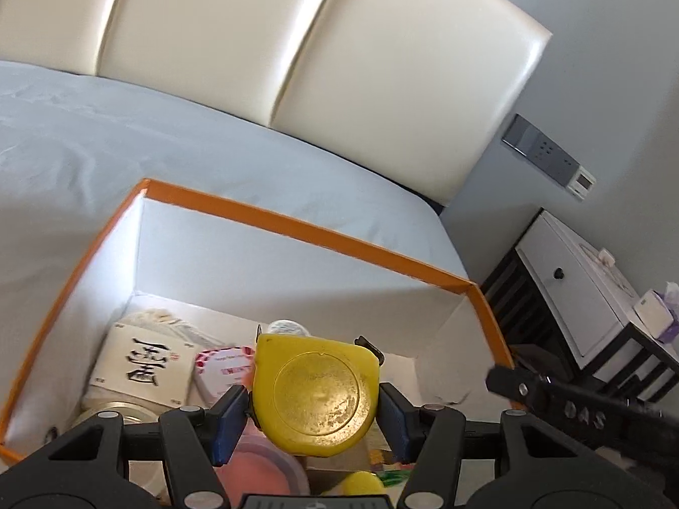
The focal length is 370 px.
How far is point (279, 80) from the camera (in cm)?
70.6
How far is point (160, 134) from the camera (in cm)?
57.2
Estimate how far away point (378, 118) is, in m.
0.737
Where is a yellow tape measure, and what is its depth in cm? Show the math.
Location: (313, 395)
Edge pixels: (249, 386), (376, 409)
Size in the image = sqrt((376 - 249)^2 + (409 - 386)^2) = 129 px
Actual size: about 4.7 cm
Distance from the camera = focal length * actual size / size in the image = 370 * 4.7 / 129 = 13.5 cm
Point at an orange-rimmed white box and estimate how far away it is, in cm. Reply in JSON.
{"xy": [293, 229], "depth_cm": 28.3}
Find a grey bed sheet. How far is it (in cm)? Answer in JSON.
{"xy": [12, 168], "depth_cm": 36.4}
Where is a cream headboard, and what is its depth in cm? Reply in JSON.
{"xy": [238, 42], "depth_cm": 64.9}
